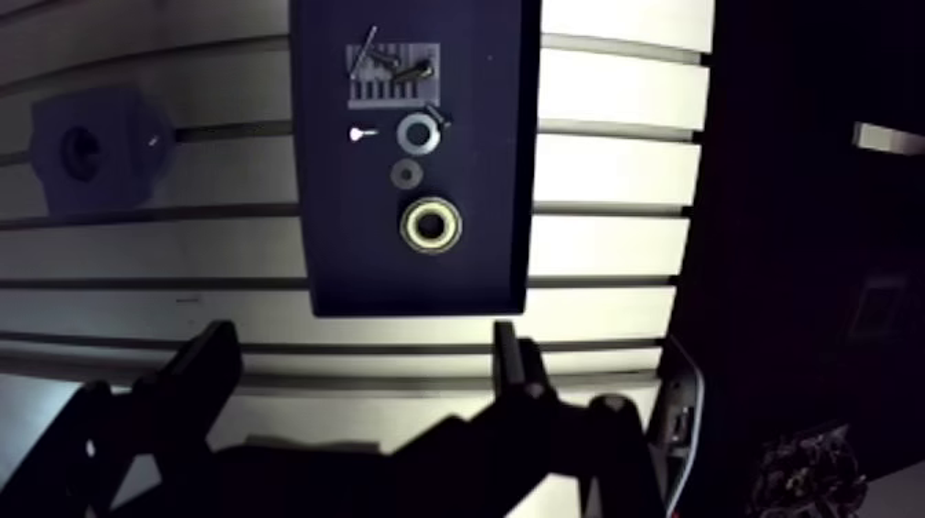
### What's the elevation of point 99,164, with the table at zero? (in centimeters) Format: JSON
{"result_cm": 1.9}

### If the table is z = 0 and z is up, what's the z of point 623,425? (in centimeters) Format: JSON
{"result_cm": 21.4}

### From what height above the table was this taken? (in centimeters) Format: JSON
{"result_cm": 29.6}

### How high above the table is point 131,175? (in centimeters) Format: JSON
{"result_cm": 2.5}

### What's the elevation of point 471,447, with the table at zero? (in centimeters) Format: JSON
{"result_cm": 22.2}

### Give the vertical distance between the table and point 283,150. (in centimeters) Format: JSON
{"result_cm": 0.0}

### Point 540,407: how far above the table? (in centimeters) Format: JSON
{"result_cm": 20.4}

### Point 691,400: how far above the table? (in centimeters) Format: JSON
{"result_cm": 1.5}

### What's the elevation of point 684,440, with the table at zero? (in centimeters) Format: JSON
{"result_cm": 2.5}

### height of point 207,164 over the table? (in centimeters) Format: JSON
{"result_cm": 0.0}

